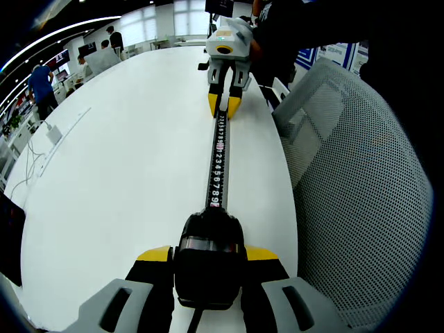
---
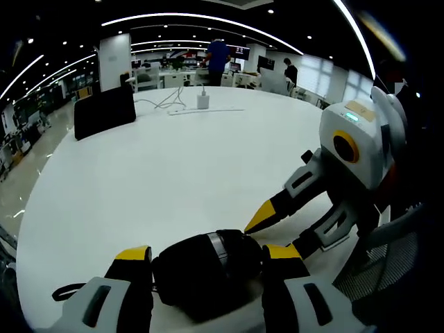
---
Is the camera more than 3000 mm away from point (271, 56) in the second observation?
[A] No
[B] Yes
B
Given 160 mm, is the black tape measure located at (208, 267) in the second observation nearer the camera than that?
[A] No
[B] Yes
B
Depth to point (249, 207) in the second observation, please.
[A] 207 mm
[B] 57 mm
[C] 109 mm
A
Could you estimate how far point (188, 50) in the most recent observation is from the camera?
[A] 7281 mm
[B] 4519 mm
B
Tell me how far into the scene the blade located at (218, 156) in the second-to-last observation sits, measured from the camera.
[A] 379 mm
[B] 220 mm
B
